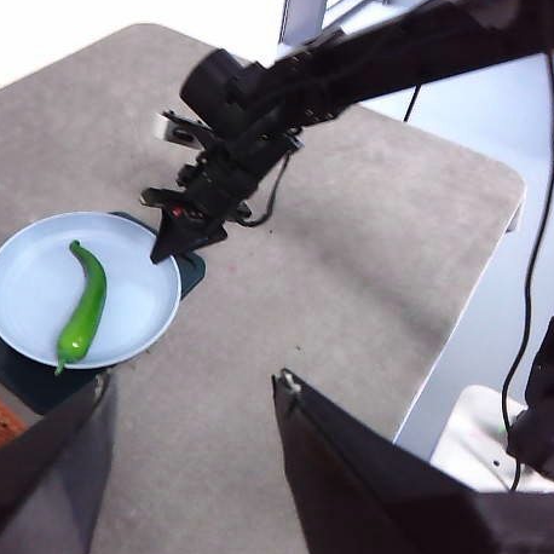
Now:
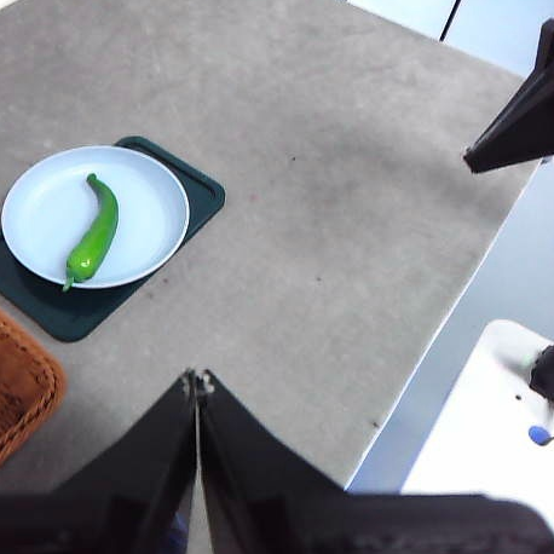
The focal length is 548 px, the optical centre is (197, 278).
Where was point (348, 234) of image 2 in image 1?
[325, 303]
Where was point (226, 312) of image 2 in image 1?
[208, 382]
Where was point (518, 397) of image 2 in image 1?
[496, 462]
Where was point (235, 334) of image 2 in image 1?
[217, 404]
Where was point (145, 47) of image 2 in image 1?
[128, 129]
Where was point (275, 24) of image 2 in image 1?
hidden
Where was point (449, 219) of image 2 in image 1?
[420, 287]
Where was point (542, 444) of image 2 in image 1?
hidden
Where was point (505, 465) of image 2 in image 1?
hidden
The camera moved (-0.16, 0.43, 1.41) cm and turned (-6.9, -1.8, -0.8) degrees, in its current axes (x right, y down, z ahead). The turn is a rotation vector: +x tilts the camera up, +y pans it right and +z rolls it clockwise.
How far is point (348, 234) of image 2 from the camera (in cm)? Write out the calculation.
Match in image 1: (325, 303)
Lens distortion: small
Corrected for the turn = (325, 303) rotated by (6.9, 1.8, 0.8) degrees = (344, 239)
Shift in y = 239 − 234 = 5 px, too small to triangulate
Estimated depth ≈ 64.1 cm
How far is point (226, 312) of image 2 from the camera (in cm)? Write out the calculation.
Match in image 1: (208, 382)
Lens distortion: small
Corrected for the turn = (208, 382) rotated by (6.9, 1.8, 0.8) degrees = (224, 315)
Shift in y = 315 − 312 = 3 px, too small to triangulate
Estimated depth ≈ 57.0 cm
